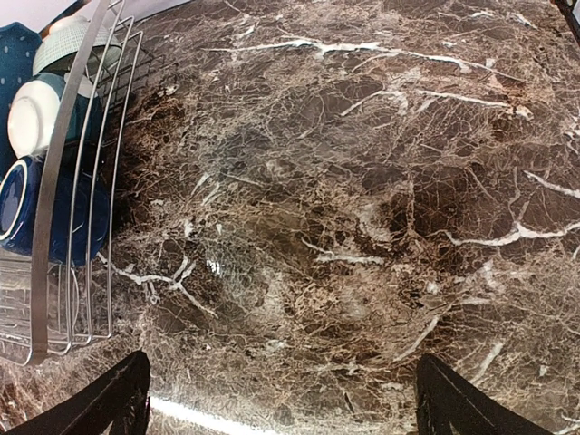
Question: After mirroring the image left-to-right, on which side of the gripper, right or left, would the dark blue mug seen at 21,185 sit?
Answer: right

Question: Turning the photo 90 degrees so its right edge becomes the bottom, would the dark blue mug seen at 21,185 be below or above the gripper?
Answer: above

